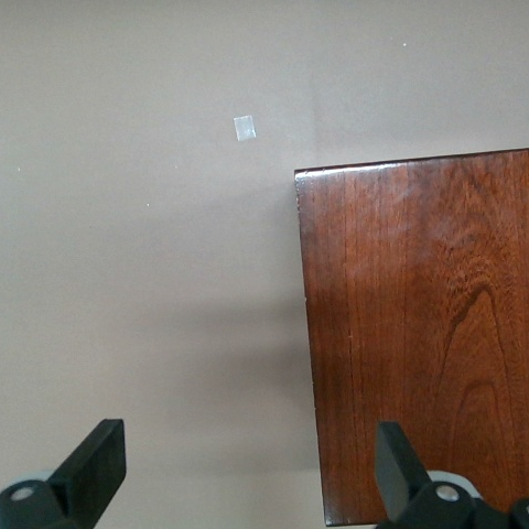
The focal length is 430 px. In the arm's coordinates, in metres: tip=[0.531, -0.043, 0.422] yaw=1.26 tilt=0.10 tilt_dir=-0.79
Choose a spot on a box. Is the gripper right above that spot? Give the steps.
Box: at (451, 331)
Where the gripper would land: (284, 259)
Offset right in the picture ≈ 0.155 m
Offset up in the picture ≈ -0.033 m
Picture right, in the arm's axes = (cos(yaw), sin(yaw)) = (cos(1.26), sin(1.26)) = (0.306, 0.952)
Picture up, in the arm's axes = (-sin(yaw), cos(yaw)) = (-0.952, 0.306)
Move = offset right * picture right + offset up * picture up = 0.155 * (0.306, 0.952) + (-0.033) * (-0.952, 0.306) = (0.079, 0.137) m
Goal = tip + move = (0.531, -0.043) + (0.079, 0.137) = (0.610, 0.094) m
Length of the move = sqrt(0.079^2 + 0.137^2) = 0.158 m
Lined up (within 0.02 m)? 0.158 >= 0.02, so no
